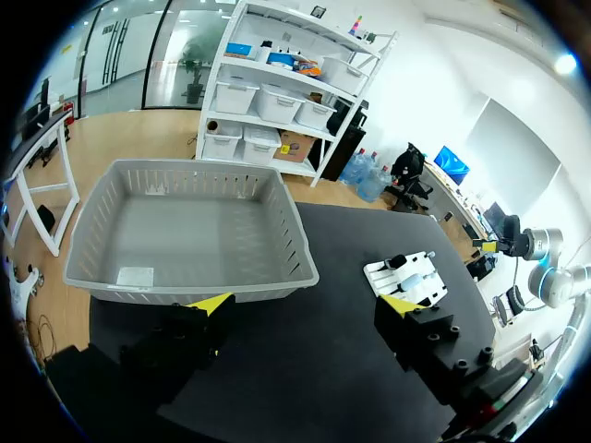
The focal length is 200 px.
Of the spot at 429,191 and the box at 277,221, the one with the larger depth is the spot at 429,191.
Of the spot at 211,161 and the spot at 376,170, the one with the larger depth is the spot at 376,170.
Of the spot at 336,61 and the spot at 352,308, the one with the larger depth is the spot at 336,61.
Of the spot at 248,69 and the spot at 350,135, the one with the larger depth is the spot at 350,135.
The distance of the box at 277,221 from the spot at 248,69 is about 168.1 cm.
